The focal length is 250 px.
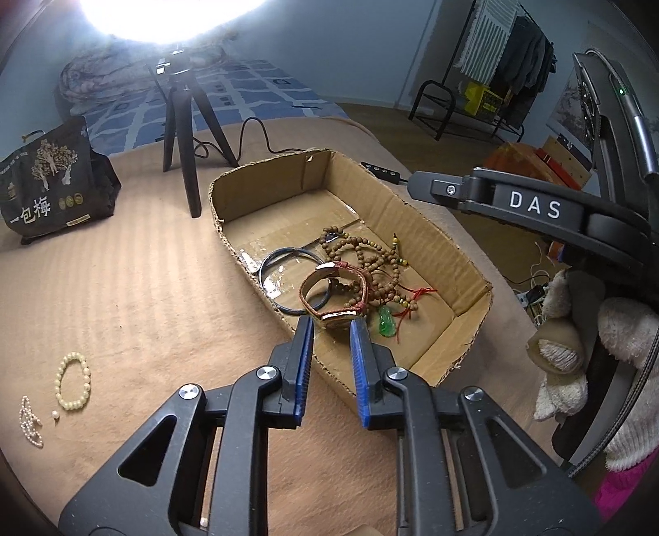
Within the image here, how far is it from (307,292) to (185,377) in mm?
135

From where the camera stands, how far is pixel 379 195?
28.1 cm

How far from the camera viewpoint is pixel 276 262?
0.25 metres

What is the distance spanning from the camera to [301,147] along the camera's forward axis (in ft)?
1.36

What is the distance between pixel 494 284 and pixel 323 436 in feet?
0.99

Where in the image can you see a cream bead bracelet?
(73, 381)

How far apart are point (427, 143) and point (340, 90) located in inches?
28.18

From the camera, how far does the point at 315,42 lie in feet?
3.72

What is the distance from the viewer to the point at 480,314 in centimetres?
19.9

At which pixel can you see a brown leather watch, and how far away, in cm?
[329, 295], 24.0 cm

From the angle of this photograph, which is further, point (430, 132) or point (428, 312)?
point (430, 132)

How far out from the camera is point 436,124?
172.6cm

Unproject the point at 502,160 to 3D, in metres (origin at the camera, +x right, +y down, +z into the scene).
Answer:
(1.050, -0.613, 1.205)

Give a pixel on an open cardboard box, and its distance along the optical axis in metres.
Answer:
(433, 243), 0.254 metres

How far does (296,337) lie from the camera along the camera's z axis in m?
0.10

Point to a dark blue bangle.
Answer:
(283, 253)

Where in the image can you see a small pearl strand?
[29,422]

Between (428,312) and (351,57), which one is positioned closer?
(428,312)

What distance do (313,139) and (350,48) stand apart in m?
1.44

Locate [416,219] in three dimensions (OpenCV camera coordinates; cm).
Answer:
(9.2, -4.4, 25.9)

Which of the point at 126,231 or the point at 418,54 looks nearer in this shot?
the point at 126,231

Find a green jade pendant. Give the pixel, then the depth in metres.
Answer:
(386,324), 0.224 metres

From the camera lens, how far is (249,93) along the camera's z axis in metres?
0.62
